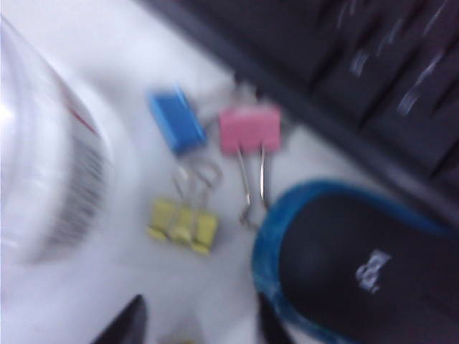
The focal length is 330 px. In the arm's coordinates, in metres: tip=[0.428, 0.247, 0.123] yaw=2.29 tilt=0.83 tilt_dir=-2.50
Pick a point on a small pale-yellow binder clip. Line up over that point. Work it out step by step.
Small pale-yellow binder clip: pixel (184, 223)
Going straight down, the gripper lands at: (203, 288)
Offset right in the picture ≈ -0.008 m
Offset up in the picture ≈ 0.024 m
Picture right, in the arm's axes = (cos(yaw), sin(yaw)) = (cos(2.29), sin(2.29)) = (-0.659, 0.752)
Picture up, in the arm's axes = (-sin(yaw), cos(yaw)) = (-0.752, -0.659)
Move = offset right · picture right + offset up · picture up = -0.008 · (-0.659, 0.752) + 0.024 · (-0.752, -0.659) = (-0.013, -0.022) m
New position = tip + move = (0.428, 0.247) + (-0.013, -0.022) = (0.415, 0.225) m
Distance to move = √((-0.013)² + (-0.022)²) = 0.026 m
Lined up before the move (within 0.02 m)? 0.026 ≥ 0.02, so no
